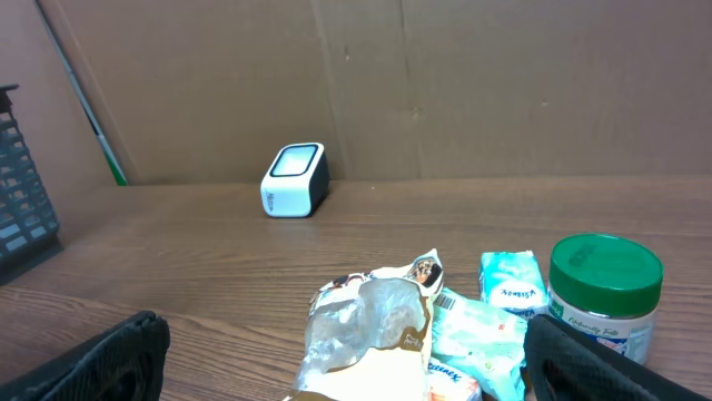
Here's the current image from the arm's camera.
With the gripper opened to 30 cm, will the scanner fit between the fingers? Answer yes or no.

Yes

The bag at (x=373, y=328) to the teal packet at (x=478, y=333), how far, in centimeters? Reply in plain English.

About 8.5 cm apart.

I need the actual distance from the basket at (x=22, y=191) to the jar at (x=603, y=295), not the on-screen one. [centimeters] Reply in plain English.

It comes to 77.6 cm.

